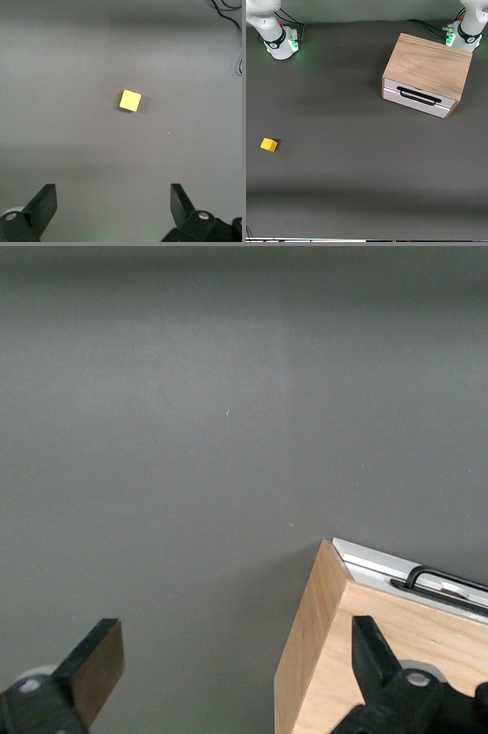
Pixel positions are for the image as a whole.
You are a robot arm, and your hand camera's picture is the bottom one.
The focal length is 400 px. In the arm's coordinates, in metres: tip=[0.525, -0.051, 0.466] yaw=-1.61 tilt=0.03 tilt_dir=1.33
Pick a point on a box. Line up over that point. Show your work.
Box: pixel (412, 652)
Going straight down, the gripper lands at: (266, 509)
Error right in the image ≈ 0.166 m
Error up in the image ≈ -0.139 m
Image right, in the arm's axes = (cos(yaw), sin(yaw)) = (cos(-1.61), sin(-1.61)) = (-0.039, -0.999)
Image up, in the arm's axes = (-sin(yaw), cos(yaw)) = (0.999, -0.039)
Move = error right · image right + error up · image up = 0.166 · (-0.039, -0.999) + (-0.139) · (0.999, -0.039) = (-0.145, -0.160) m
New position = tip + move = (0.525, -0.051) + (-0.145, -0.160) = (0.380, -0.211) m
Distance to move = √((-0.145)² + (-0.160)²) = 0.216 m
Lined up to begin with (within 0.02 m)? 0.216 ≥ 0.02, so no
